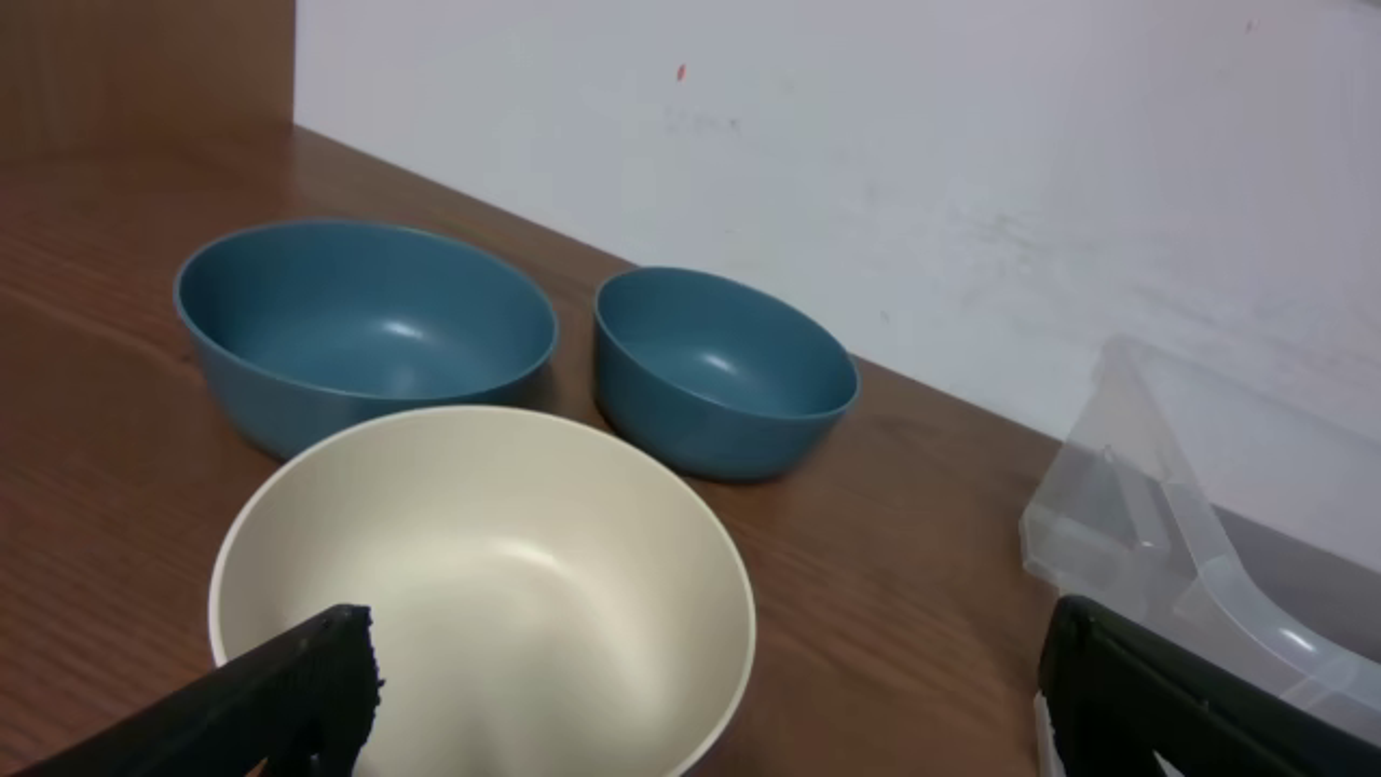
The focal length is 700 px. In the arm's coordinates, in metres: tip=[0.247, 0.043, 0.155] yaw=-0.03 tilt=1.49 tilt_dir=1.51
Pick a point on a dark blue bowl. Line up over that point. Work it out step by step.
Dark blue bowl: pixel (726, 376)
Spot straight below the gripper: below the picture
Gap right in the picture ≈ 0.075 m
Gap up in the picture ≈ 0.362 m
Picture right, in the arm's axes = (cos(yaw), sin(yaw)) = (cos(-0.03), sin(-0.03)) = (1.000, -0.030)
Picture up, in the arm's axes = (-sin(yaw), cos(yaw)) = (0.030, 1.000)
Move = gap right × picture right + gap up × picture up = 0.075 × (1.000, -0.030) + 0.362 × (0.030, 1.000) = (0.086, 0.360) m
New position = tip + move = (0.247, 0.043) + (0.086, 0.360) = (0.333, 0.403) m
Length of the move = √(0.086² + 0.360²) = 0.370 m
Lined up to begin with (within 0.02 m)? 0.370 ≥ 0.02, so no
